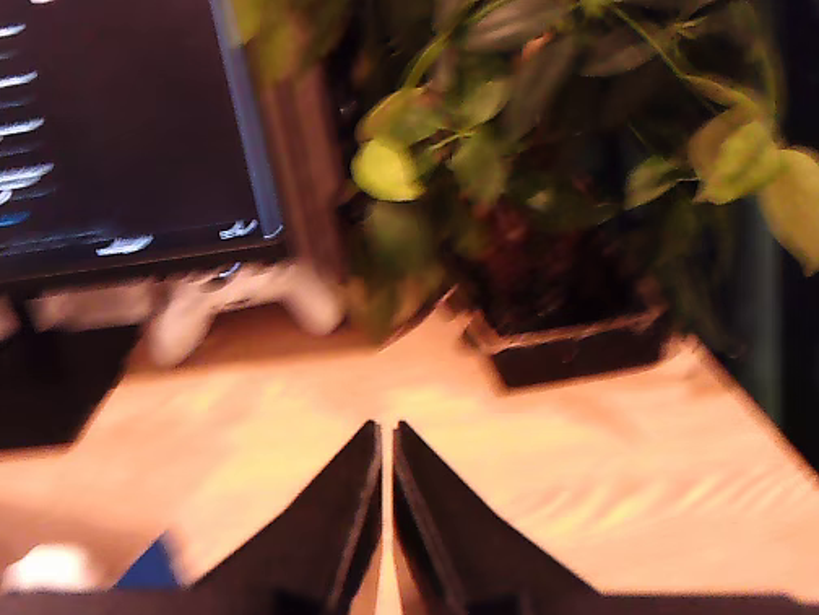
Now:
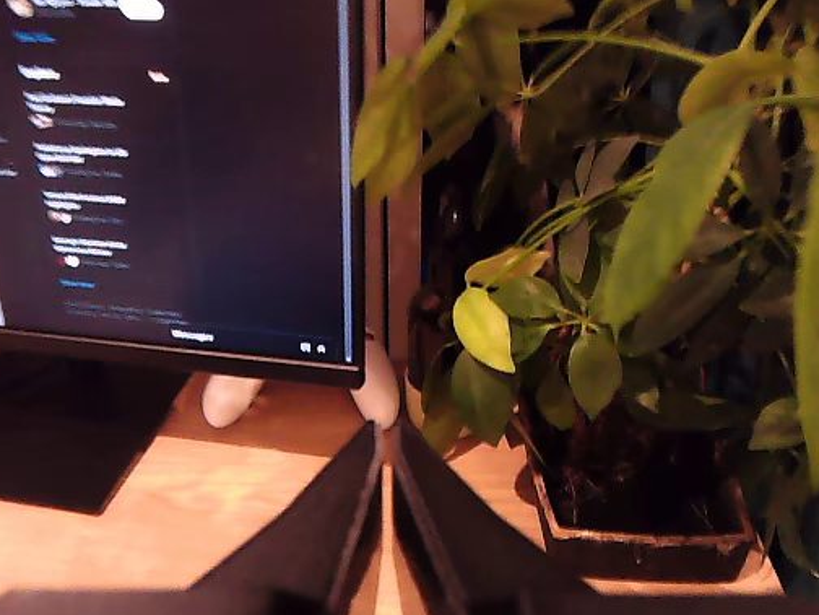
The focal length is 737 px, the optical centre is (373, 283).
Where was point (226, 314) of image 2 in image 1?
[146, 221]
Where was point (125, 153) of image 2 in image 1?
[30, 78]
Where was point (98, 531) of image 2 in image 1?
[72, 461]
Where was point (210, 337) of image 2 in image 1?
[134, 247]
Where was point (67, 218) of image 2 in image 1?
out of view
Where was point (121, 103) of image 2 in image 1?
[16, 30]
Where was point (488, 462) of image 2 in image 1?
[428, 333]
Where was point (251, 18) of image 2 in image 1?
out of view
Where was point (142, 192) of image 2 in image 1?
[47, 115]
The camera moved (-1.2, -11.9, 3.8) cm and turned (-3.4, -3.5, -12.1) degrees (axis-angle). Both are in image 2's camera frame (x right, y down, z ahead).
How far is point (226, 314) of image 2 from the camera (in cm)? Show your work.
In image 1: (146, 221)
Lens distortion: small
Without the rotation = (146, 221) rotated by (3.4, 3.5, 12.1) degrees = (215, 137)
Parallax in y = 137 - 314 = -177 px
Pixels from centre = 137 - 283 = -146 px
Depth = (focal length × move down - pixels from centre × move ahead) / parallax = (737 × (-11.9) - (-146) × 3.8) / (-177) = (-8770.3 - (-554.8)) / (-177) = -8215.5 / (-177) = 46.4 cm
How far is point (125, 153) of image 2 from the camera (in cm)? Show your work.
In image 1: (30, 78)
Lens distortion: small
Without the rotation = (30, 78) rotated by (3.4, 3.5, 12.1) degrees = (131, -27)
Parallax in y = -27 - 153 = -180 px
Pixels from centre = -27 - 283 = -310 px
Depth = (focal length × move down - pixels from centre × move ahead) / parallax = (737 × (-11.9) - (-310) × 3.8) / (-180) = (-8770.3 - (-1178)) / (-180) = -7592.3 / (-180) = 42.2 cm
